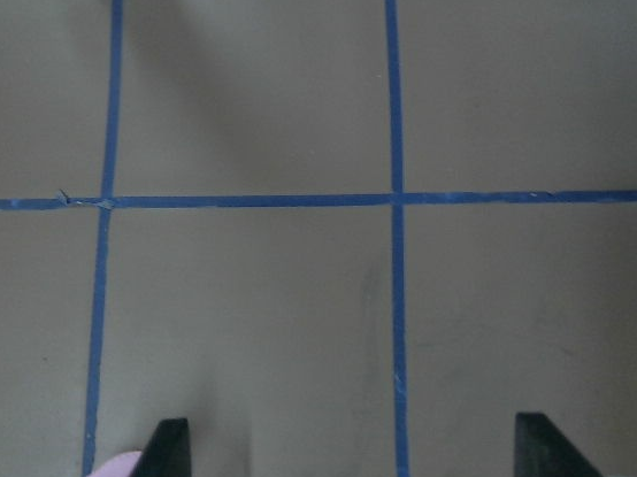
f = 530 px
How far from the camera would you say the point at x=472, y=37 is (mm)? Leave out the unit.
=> 448
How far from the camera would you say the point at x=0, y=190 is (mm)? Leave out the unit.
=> 445
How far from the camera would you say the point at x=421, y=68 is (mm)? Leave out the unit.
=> 447
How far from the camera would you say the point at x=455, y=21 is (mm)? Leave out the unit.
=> 450
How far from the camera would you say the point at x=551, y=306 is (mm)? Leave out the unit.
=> 417
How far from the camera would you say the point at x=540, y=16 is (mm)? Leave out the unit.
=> 449
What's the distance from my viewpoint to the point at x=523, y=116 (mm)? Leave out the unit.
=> 440
